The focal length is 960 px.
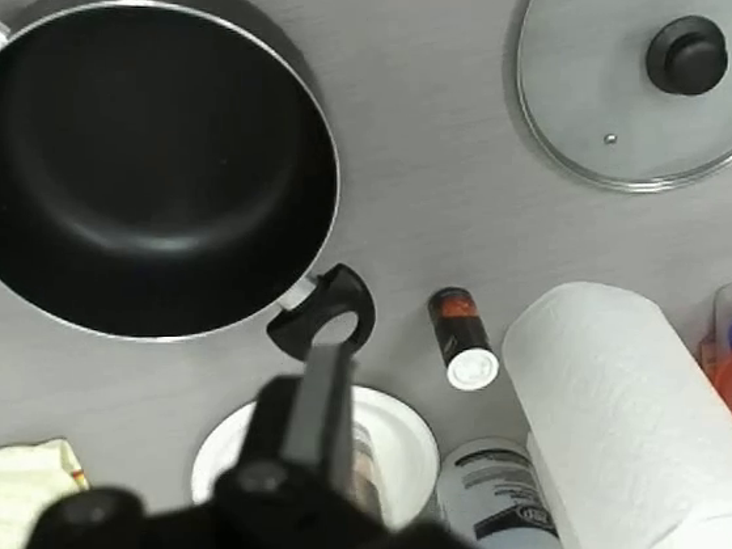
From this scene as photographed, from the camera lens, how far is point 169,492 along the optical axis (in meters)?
0.927

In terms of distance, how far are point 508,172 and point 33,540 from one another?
689 mm

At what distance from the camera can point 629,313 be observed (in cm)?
81.0

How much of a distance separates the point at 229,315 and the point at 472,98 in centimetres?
24.4

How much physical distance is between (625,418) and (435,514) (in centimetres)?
32.7

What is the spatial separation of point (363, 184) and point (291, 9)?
0.150 m

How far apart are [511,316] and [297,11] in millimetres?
334

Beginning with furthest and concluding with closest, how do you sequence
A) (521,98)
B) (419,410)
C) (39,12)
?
(419,410) → (521,98) → (39,12)

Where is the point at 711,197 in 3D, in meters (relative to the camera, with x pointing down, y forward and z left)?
(-0.066, 0.804, -0.296)

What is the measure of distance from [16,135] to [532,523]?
52.1 cm

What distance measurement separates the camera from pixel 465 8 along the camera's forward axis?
0.689 m

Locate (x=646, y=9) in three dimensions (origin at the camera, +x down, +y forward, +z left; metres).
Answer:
(-0.198, 0.704, -0.210)

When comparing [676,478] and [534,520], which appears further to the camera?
[534,520]

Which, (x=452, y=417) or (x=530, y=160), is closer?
(x=530, y=160)

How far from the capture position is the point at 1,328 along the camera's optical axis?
2.631ft

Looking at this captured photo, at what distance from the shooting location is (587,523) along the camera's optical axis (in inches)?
26.93

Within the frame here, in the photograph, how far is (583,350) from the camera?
77.8 cm

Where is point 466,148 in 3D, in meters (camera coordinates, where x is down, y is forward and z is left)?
(-0.099, 0.753, -0.080)

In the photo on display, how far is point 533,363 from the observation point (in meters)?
0.815

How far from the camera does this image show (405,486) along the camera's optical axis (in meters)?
0.946

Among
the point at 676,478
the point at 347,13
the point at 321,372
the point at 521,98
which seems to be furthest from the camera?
the point at 521,98

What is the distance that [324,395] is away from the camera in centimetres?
13.7

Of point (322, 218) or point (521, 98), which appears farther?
point (521, 98)
